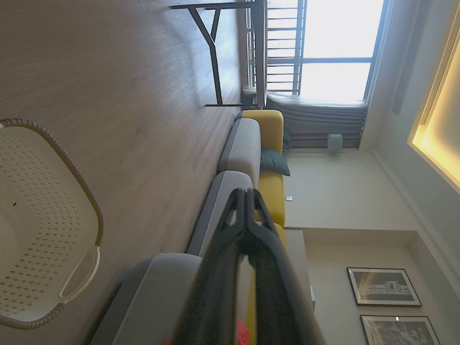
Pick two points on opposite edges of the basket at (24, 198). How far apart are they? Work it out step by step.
Real size ~ 30.4 cm
Opposite edges: (24, 120), (24, 328)
Size in pixels = 328 - 120 = 208 px
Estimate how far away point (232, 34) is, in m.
2.581
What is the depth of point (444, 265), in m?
2.317
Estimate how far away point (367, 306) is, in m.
2.371
